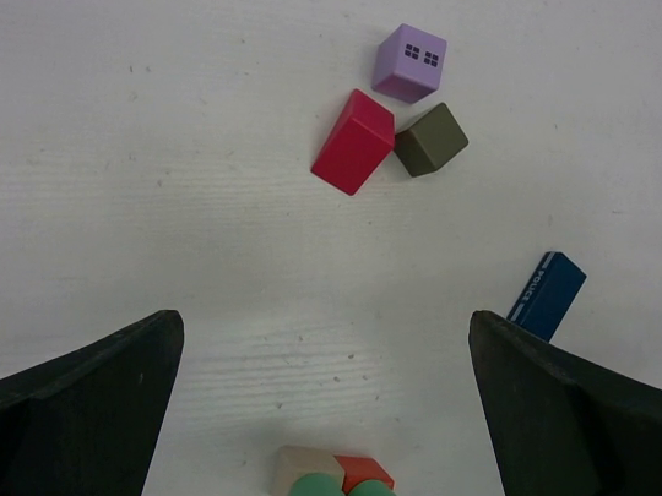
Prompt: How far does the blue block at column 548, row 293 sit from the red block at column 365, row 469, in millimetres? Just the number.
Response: 164

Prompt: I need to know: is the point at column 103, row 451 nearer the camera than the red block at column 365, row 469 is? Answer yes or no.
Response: yes

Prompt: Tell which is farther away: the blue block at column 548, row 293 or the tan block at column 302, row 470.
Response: blue block

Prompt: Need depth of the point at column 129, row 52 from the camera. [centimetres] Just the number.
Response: 24.6

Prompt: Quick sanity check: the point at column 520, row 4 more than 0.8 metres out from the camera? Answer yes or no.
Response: no

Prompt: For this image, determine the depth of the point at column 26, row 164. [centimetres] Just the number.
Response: 23.1

